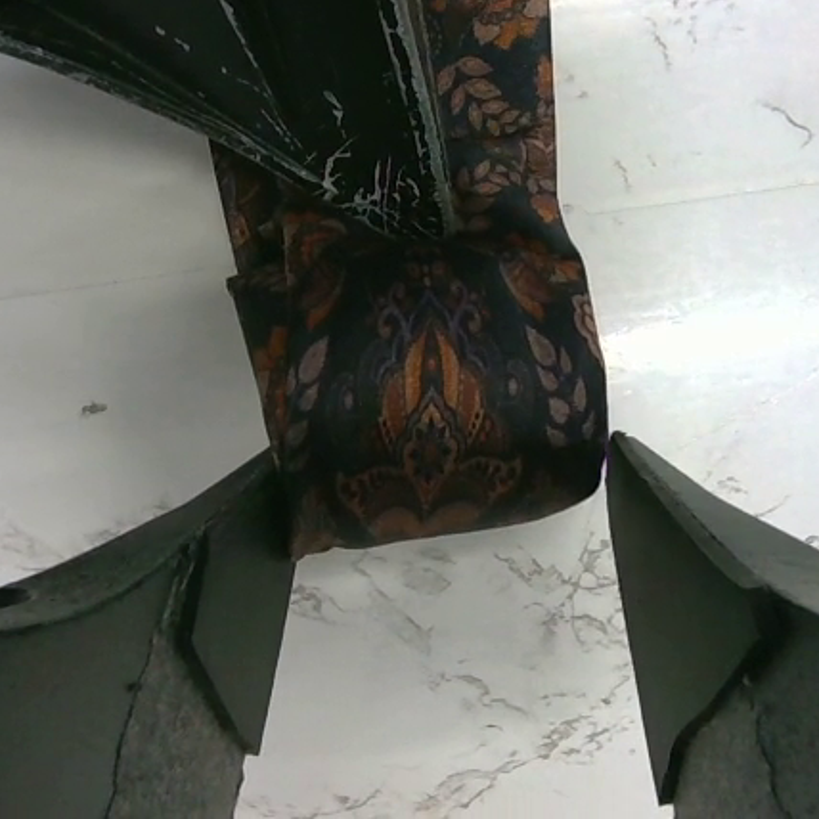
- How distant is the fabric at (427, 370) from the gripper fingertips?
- Roughly 2.5 cm.
